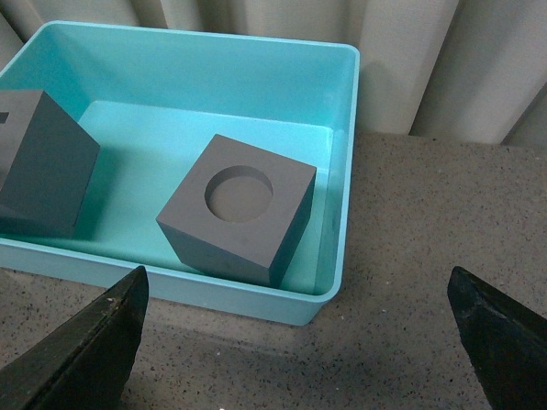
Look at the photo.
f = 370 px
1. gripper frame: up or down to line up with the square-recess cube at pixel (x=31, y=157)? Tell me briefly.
Go down.
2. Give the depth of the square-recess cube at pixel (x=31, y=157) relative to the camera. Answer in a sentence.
The estimated depth of the square-recess cube at pixel (x=31, y=157) from the camera is 27.0 centimetres.
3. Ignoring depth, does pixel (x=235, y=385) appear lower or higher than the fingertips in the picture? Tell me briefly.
Pixel (x=235, y=385) is lower in the picture.
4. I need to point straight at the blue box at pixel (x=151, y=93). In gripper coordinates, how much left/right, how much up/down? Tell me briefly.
Shift 13.5 centimetres to the left and 3.9 centimetres down.
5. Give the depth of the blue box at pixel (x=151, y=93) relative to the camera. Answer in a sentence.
The estimated depth of the blue box from the camera is 41.7 centimetres.
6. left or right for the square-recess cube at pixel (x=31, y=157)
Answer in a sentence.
From the hand's current position, the square-recess cube at pixel (x=31, y=157) is to the left.
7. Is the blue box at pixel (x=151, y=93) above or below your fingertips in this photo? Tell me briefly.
The blue box at pixel (x=151, y=93) appears above the fingertips in the photo.
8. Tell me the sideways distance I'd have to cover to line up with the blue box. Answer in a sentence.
The arm's lateral step to align the jaws with the blue box is 13.5 centimetres to the left.
